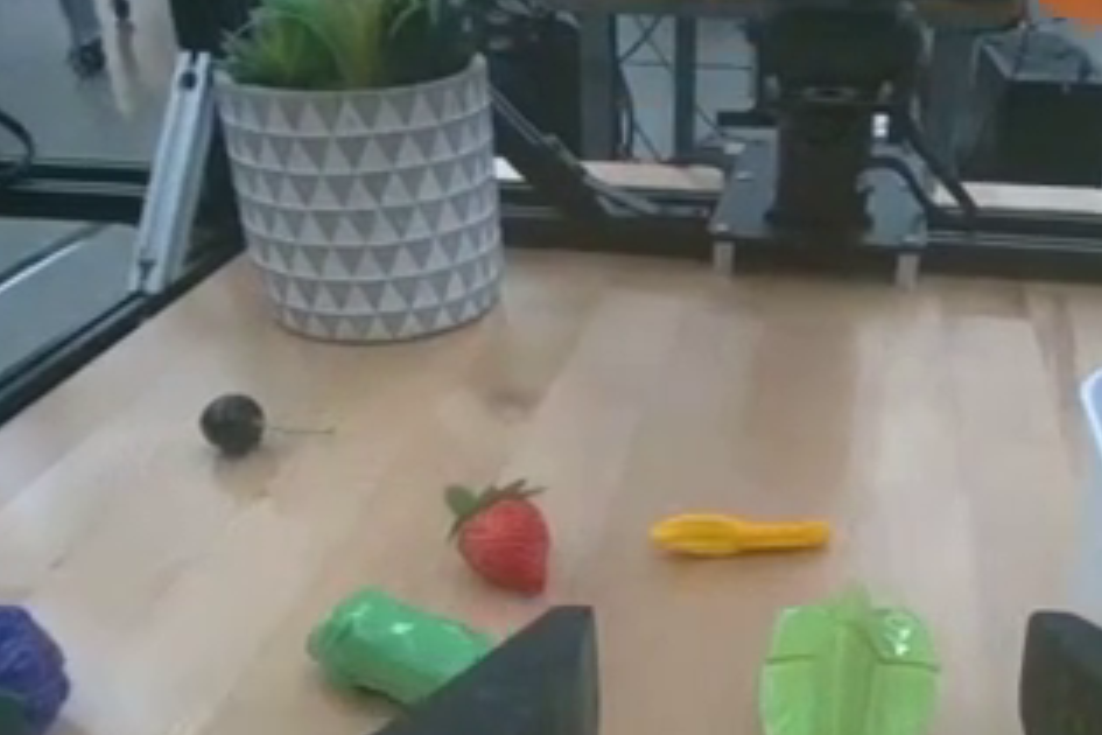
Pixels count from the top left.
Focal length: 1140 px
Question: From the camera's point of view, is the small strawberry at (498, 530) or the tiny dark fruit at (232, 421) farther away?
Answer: the tiny dark fruit

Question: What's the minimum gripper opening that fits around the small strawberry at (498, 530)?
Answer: 3.2 centimetres

